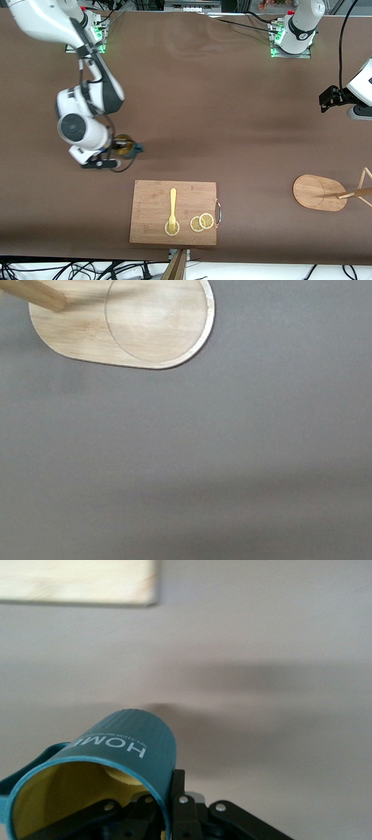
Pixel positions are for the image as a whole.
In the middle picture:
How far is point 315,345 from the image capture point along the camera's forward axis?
0.52m

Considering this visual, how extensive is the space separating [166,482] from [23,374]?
0.22 meters

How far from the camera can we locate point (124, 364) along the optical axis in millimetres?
550

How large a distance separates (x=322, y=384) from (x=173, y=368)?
176mm

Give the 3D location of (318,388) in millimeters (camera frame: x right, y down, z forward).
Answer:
(154, -37, 527)

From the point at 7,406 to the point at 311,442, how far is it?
0.37m

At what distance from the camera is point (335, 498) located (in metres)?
0.53

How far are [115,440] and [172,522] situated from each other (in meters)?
0.12

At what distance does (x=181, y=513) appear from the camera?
22.04 inches

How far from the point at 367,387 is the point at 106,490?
337 mm

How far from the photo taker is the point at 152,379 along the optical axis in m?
0.55

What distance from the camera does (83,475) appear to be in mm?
573

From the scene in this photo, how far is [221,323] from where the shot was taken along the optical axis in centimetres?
53.6

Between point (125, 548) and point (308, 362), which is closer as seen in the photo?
point (308, 362)

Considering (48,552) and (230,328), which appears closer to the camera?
(230,328)

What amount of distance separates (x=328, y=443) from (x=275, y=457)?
65 millimetres

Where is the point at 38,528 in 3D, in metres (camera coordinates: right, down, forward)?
(-0.183, 0.136, 0.586)

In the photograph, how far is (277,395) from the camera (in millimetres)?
534

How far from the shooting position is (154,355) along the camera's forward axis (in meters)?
0.54

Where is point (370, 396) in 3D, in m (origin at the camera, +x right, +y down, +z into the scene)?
(0.214, -0.027, 0.519)
